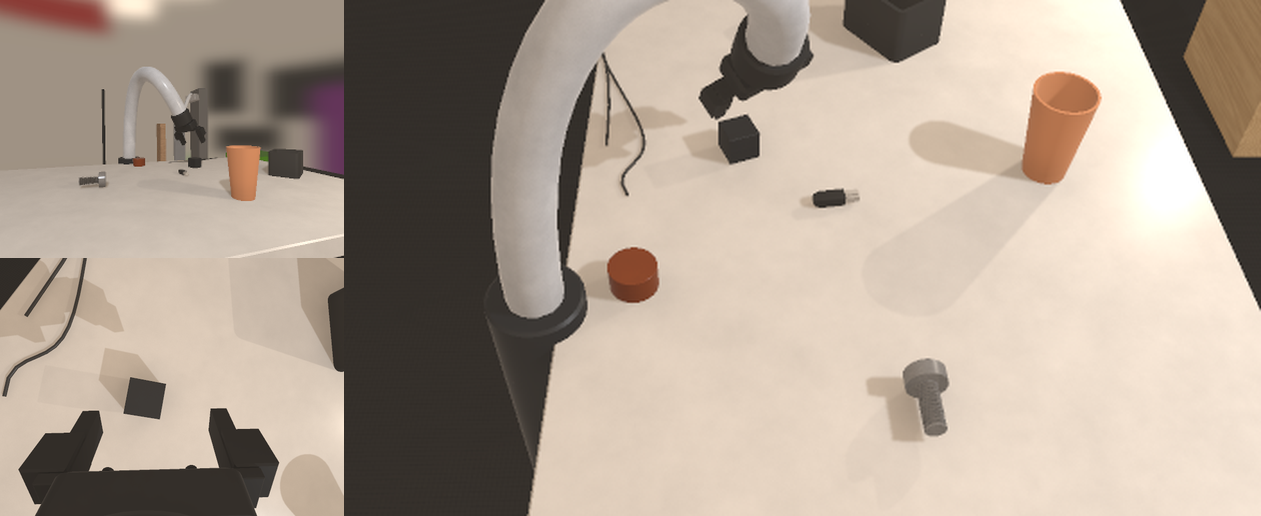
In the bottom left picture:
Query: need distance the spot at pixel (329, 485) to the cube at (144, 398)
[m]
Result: about 0.255 metres
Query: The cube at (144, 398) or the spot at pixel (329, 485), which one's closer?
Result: the cube at (144, 398)
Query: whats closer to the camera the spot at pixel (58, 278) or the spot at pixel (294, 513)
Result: the spot at pixel (58, 278)
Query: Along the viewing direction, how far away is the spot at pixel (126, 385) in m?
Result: about 0.229 metres
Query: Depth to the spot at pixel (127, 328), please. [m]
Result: about 0.231 metres
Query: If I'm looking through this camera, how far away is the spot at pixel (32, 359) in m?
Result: about 0.212 metres
